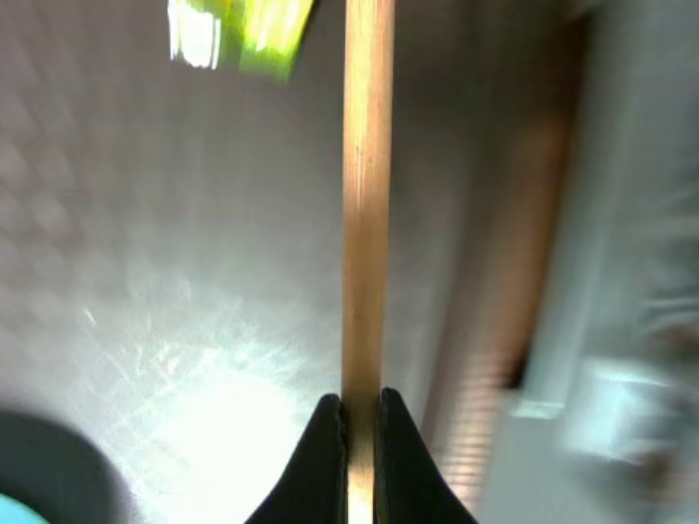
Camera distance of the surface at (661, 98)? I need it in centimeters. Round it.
19
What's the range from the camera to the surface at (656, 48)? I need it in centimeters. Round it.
19
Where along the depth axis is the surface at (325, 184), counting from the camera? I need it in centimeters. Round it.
19
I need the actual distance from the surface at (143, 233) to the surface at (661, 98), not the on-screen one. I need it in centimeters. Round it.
22
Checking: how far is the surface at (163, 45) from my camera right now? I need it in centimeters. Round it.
19
